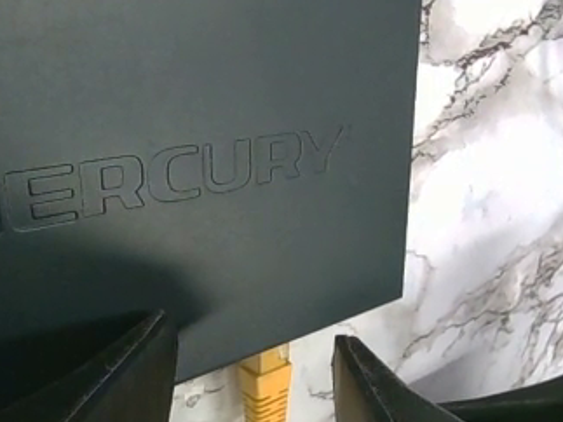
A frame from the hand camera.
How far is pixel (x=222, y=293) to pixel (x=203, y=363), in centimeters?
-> 1.8cm.
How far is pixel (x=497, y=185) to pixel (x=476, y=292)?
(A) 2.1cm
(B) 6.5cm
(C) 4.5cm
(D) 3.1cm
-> C
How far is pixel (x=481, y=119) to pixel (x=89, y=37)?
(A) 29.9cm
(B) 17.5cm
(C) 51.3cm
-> B
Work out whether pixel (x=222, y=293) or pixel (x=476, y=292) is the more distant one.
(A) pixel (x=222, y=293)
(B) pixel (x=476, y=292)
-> B
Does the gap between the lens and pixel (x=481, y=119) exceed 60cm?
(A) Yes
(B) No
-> B
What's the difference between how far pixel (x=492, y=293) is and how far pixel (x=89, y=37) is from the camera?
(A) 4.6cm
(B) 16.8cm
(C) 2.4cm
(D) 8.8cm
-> B
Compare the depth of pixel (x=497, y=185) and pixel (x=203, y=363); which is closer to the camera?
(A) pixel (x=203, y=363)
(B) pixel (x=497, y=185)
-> A
